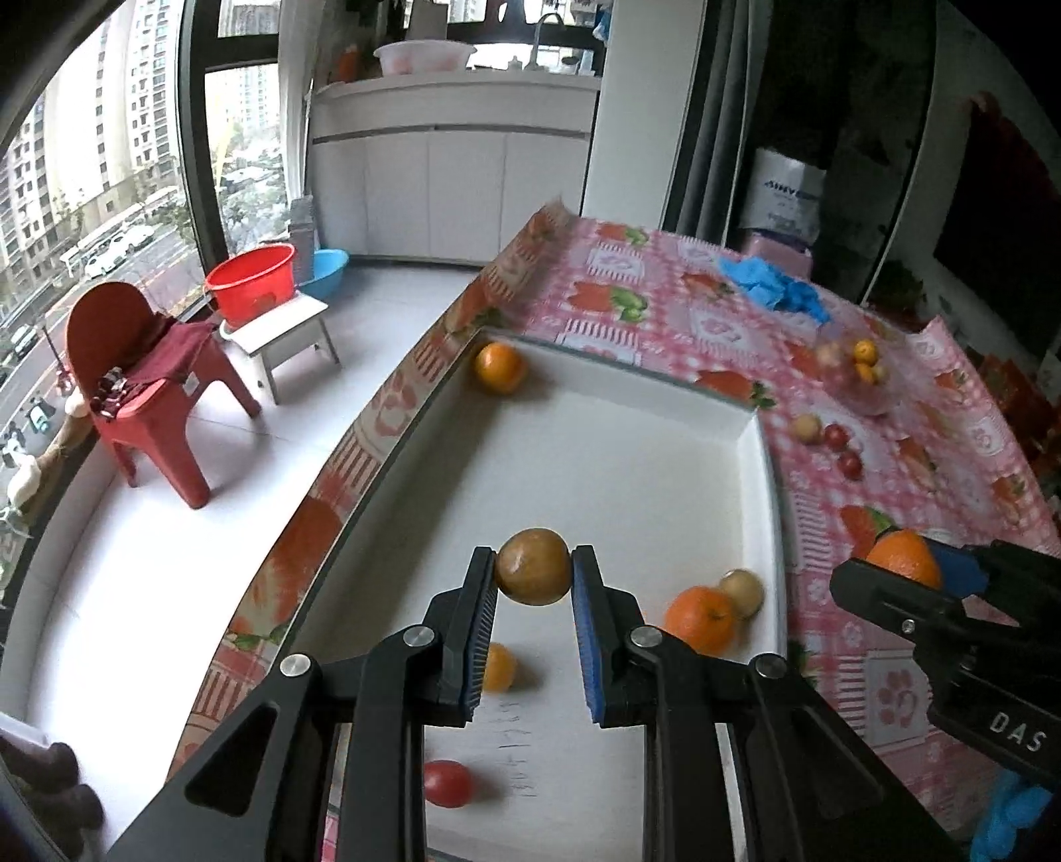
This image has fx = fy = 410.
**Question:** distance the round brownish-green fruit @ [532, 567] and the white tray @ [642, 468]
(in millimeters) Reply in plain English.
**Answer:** The distance from the round brownish-green fruit @ [532, 567] to the white tray @ [642, 468] is 165mm.

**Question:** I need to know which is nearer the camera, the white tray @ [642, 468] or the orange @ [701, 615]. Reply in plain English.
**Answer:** In the depth comparison of the white tray @ [642, 468] and the orange @ [701, 615], the closer one is the orange.

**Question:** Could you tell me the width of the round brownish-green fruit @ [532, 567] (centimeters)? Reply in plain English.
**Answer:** Measured across, the round brownish-green fruit @ [532, 567] comes to 2.2cm.

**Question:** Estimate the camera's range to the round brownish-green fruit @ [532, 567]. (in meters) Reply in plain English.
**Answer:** Relative to the camera, the round brownish-green fruit @ [532, 567] sits at a depth of 0.109m.

